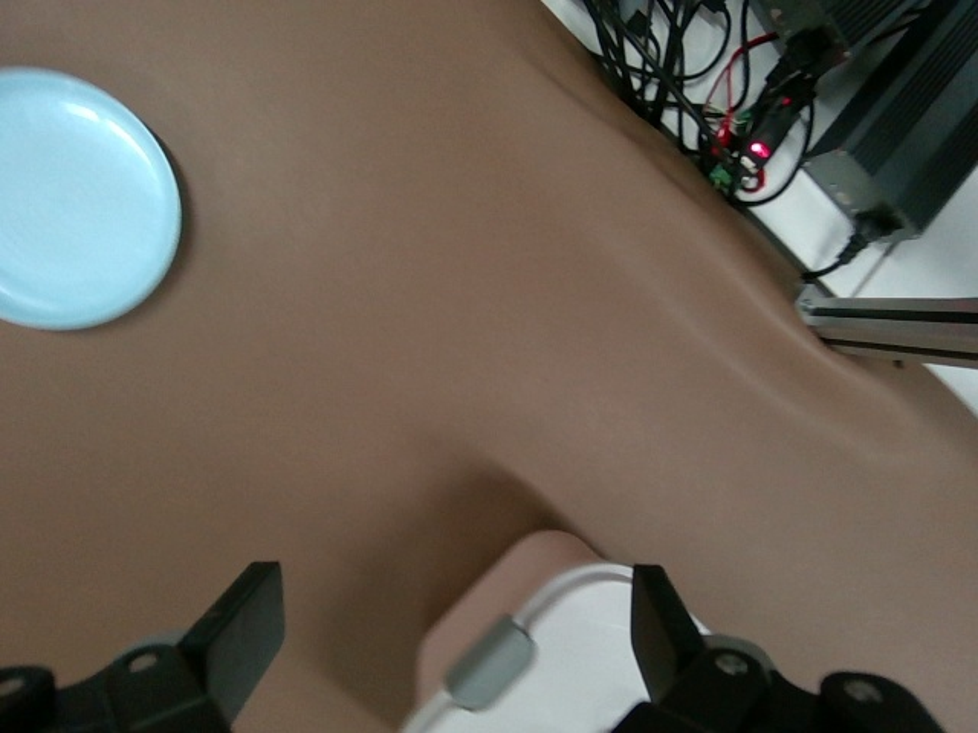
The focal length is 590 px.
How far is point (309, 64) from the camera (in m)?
0.476
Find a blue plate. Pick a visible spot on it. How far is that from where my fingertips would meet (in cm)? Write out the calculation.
Where the fingertips would meet: at (456, 596), depth ≈ 16.4 cm
Blue plate: at (89, 197), depth ≈ 45.2 cm
Ahead = object depth - fingertip depth = 45.2 - 16.4 = 28.8 cm
Right of the fingertips ≈ -30.2 cm
Down from the fingertips ≈ -19.8 cm
Straight-line distance = √(ahead² + right² + down²) = √(28.8² + (-30.2)² + (-19.8)²) = 46.2 cm
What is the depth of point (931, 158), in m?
0.513
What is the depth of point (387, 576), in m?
0.540
